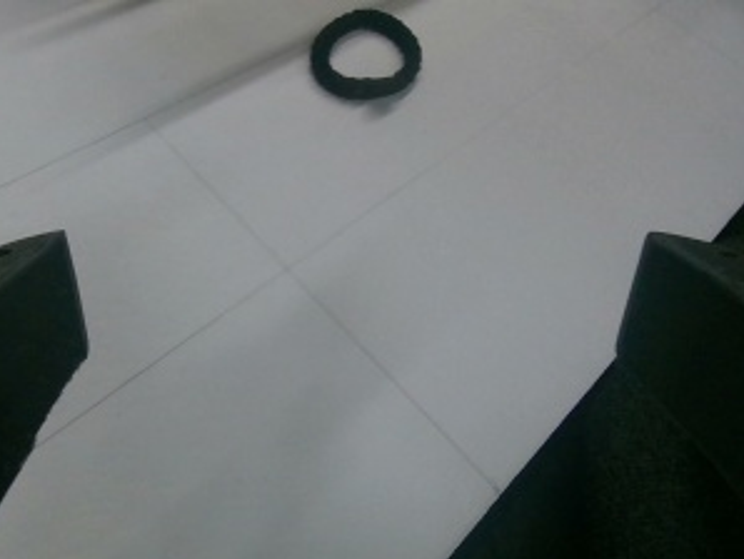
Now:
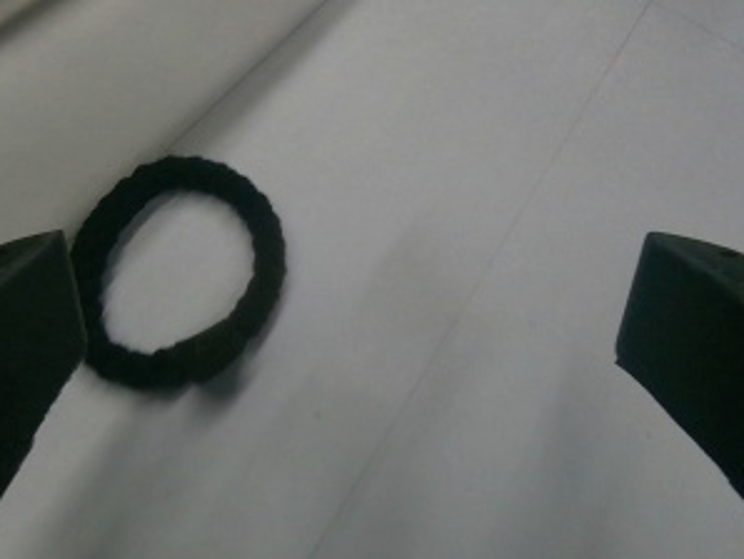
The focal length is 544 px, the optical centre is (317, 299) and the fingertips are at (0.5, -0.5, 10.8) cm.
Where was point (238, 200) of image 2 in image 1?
[399, 39]
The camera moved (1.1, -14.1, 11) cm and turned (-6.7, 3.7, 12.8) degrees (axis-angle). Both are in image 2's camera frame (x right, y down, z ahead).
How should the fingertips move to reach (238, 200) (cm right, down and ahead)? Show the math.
In image 1: (399, 39)
Lens distortion: small
Without the rotation = (399, 39) rotated by (6.7, -3.7, -12.8) degrees = (297, -51)
Parallax in y = -51 − 200 = -251 px
Pixels from centre = -51 − 299 = -350 px
Depth = (focal length × move down − pixels from centre × move ahead) ÷ parallax = (544 × (-14.1) − (-350) × 11) ÷ (-251) = (-7670.4 − (-3850)) ÷ (-251) = -3820.4 ÷ (-251) = 15.2 cm
Right of the camera = (x − centre x) × depth ÷ focal length = (238 − 317) × 15.2 ÷ 544 = -2.2 cm
Down from the camera = (y − centre y) × depth ÷ focal length = (200 − 299) × 15.2 ÷ 544 = -2.8 cm
Offset = (right, down, depth) − fingertips = (-2.2, -2.8, 15.2) − (0.5, -0.5, 10.8) = (-2.7, -2.3, 4.4) cm
Between the fingers? no
